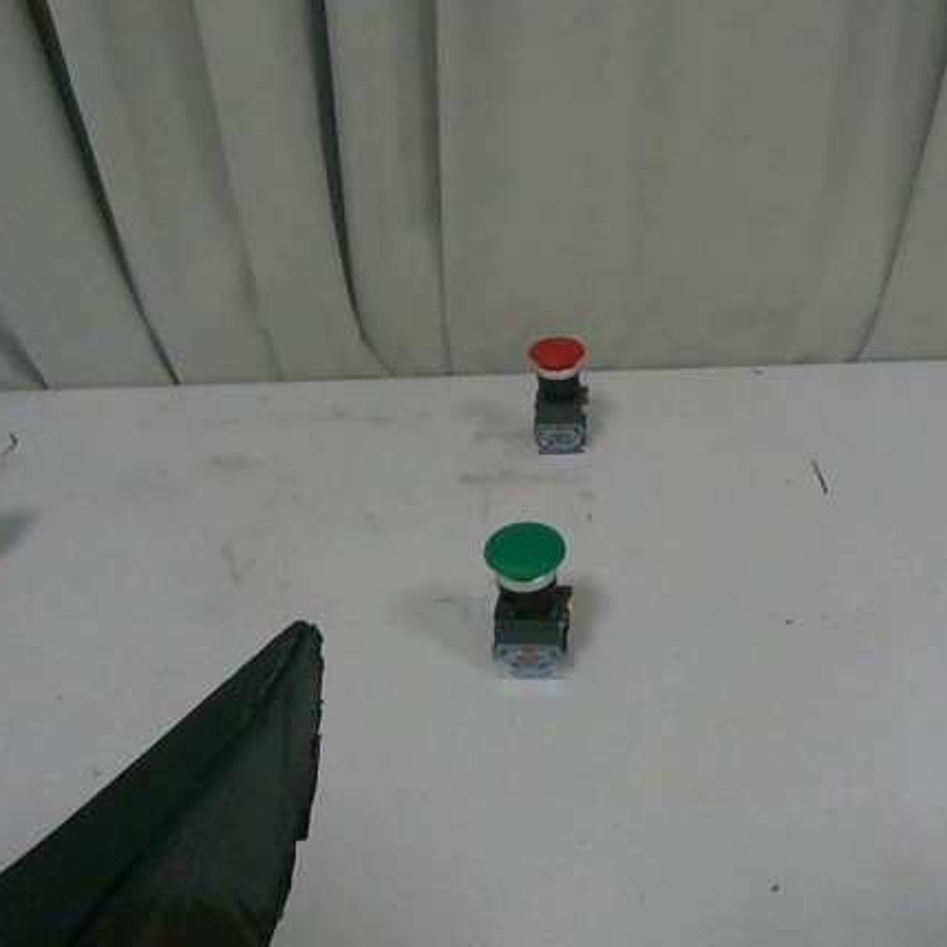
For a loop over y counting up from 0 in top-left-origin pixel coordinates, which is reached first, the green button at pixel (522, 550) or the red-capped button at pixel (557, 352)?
the red-capped button
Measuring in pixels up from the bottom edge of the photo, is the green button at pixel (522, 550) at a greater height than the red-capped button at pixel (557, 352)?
no
